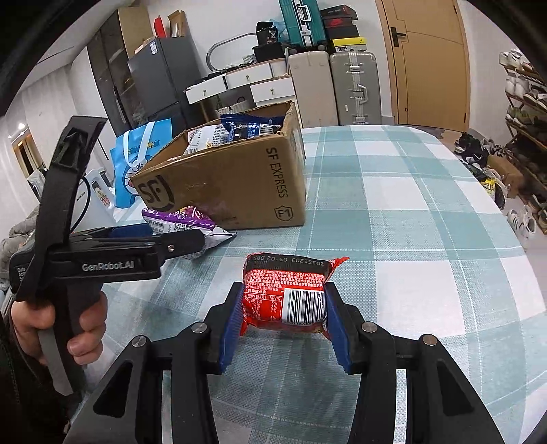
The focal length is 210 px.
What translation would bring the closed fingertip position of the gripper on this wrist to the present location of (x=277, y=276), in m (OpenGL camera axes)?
(-0.004, 0.014, 0.015)

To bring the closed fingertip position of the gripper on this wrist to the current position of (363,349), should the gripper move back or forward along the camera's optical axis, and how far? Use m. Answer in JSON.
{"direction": "back", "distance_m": 0.063}

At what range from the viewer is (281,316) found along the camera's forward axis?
10.3 centimetres

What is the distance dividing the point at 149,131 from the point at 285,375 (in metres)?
0.772

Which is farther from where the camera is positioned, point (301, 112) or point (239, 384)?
point (301, 112)

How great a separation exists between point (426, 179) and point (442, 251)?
0.158 metres

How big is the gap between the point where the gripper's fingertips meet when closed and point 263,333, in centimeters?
6.7

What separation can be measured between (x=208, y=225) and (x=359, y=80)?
198.6 centimetres

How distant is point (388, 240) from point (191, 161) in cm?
23.6

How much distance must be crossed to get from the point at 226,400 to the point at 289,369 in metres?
0.061

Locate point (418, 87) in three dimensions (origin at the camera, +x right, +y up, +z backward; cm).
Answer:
(188.0, 205.7, -189.7)

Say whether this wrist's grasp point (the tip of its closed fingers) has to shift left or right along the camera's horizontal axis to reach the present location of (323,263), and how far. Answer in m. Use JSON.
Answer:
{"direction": "right", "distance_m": 0.023}

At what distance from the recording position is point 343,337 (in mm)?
72

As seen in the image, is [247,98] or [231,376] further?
[247,98]

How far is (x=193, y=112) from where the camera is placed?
2.210 m

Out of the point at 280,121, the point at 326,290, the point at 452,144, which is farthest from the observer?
the point at 452,144

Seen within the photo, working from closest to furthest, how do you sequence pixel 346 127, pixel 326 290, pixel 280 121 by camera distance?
pixel 326 290
pixel 280 121
pixel 346 127

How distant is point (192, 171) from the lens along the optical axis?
215 millimetres

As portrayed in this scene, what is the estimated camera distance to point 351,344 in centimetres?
6.8

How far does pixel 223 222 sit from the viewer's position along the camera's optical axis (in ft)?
0.884

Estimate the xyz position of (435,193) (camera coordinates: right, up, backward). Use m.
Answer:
(0.231, 0.065, -0.252)

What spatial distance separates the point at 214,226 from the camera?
225mm

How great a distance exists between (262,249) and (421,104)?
3273mm

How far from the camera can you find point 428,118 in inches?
84.22

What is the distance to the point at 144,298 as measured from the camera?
0.225 metres

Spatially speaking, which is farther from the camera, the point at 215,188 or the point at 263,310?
the point at 215,188

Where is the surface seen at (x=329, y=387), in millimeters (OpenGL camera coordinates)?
(35, -115, -126)
